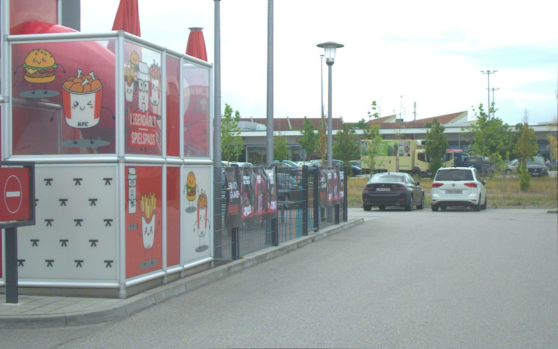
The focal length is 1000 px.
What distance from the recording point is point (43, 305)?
9.19 metres

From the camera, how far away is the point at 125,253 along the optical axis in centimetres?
955

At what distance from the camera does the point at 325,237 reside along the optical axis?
1859cm

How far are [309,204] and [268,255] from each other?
147 inches

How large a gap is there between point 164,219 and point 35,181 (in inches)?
64.7

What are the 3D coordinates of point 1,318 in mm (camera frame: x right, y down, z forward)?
(-2388, 1262, 8611)

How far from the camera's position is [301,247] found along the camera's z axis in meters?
16.4

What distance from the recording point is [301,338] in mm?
8392

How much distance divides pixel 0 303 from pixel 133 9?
8437 mm

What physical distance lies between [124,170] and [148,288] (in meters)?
1.35

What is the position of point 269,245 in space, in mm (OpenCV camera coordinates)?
(-120, 1110, 14875)

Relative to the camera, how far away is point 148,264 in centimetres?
1005

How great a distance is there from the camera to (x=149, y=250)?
10.1 meters

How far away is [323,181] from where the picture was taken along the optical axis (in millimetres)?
19247

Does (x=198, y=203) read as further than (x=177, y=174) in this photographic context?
Yes

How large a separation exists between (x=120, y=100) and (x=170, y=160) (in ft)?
3.28

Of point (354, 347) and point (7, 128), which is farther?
point (7, 128)

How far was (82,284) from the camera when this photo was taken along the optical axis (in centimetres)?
964

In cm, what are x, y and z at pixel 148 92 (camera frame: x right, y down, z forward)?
(-131, -80, 1015)

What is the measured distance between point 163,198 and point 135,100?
3.95 feet

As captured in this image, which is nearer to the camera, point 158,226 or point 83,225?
point 83,225

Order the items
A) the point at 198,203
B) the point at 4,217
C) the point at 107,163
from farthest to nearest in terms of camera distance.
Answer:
the point at 198,203 > the point at 107,163 > the point at 4,217

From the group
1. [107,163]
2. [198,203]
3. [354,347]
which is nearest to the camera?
[354,347]
